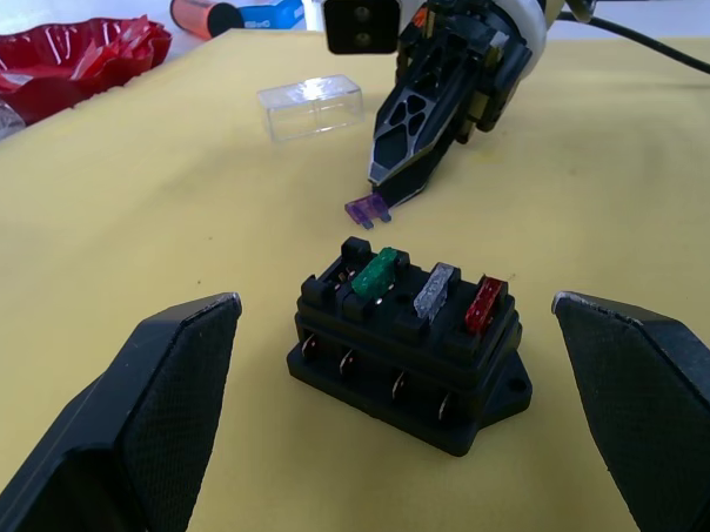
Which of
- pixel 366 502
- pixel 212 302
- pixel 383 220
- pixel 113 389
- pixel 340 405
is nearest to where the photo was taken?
pixel 113 389

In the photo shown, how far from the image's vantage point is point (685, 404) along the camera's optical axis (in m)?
0.063

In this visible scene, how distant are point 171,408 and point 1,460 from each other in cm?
11.9

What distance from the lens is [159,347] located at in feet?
0.225

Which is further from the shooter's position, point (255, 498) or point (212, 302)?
point (255, 498)

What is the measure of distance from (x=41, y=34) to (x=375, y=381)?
569 mm

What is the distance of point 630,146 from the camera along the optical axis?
0.256 metres

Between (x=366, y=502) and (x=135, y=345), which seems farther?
(x=366, y=502)

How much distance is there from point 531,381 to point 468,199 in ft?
0.351

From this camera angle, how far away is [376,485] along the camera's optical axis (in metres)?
0.127

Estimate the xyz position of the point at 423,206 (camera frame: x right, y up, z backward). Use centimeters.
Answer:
(3.4, 2.9, -22.8)

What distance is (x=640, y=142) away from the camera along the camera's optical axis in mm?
259

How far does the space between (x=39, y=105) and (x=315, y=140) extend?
251 millimetres

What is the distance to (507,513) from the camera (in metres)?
0.116

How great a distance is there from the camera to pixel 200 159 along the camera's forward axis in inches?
11.30

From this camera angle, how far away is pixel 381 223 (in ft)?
0.722

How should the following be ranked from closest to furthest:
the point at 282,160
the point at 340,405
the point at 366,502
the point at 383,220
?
the point at 366,502, the point at 340,405, the point at 383,220, the point at 282,160

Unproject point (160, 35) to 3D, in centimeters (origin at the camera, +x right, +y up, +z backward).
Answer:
(-19.7, 23.2, -46.0)

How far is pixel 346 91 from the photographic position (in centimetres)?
29.9

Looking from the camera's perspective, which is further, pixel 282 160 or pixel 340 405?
pixel 282 160

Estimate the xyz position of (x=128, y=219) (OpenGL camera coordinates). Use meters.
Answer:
(-0.120, 0.025, -0.241)

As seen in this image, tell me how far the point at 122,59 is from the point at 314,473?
414 millimetres

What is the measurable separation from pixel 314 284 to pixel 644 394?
93mm
